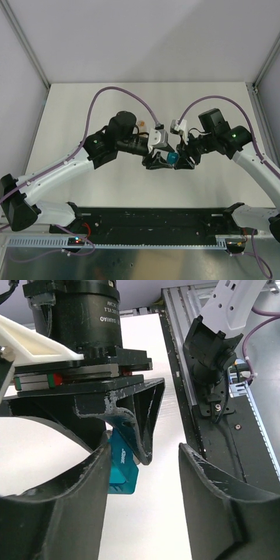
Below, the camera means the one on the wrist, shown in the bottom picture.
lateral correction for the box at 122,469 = Left.
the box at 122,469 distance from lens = 18.1 centimeters.
